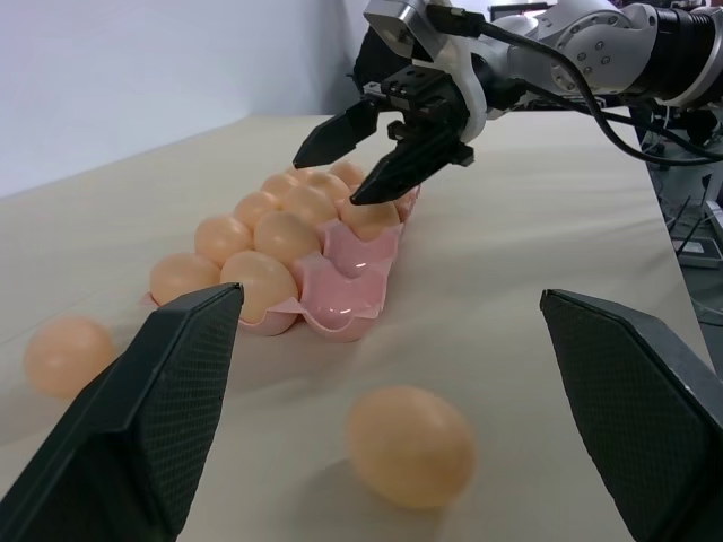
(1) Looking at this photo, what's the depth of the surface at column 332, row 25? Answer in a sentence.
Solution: It's roughly 108.2 centimetres from the lens.
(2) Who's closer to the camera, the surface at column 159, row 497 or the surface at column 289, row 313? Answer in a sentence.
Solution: The surface at column 159, row 497 is closer to the camera.
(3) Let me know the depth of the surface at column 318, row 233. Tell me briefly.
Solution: Somewhere near 28.2 centimetres.
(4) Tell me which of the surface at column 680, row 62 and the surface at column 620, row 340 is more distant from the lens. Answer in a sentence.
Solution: That would be the surface at column 680, row 62.
